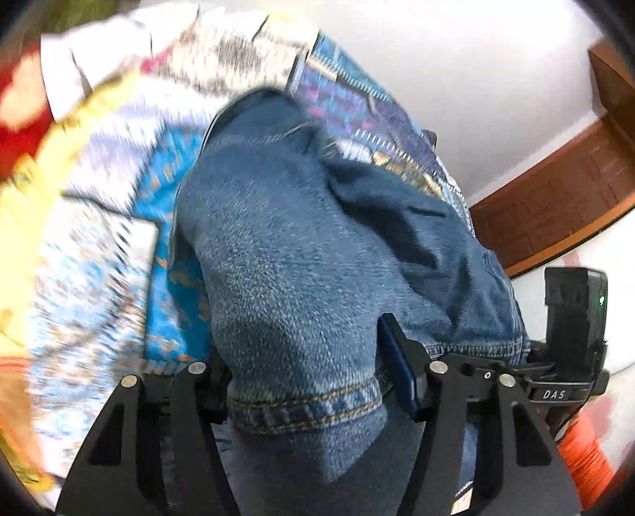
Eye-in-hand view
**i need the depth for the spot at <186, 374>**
about 7.3 cm

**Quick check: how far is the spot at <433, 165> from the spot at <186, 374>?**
about 60.5 cm

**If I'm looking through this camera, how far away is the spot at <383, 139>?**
about 38.4 cm

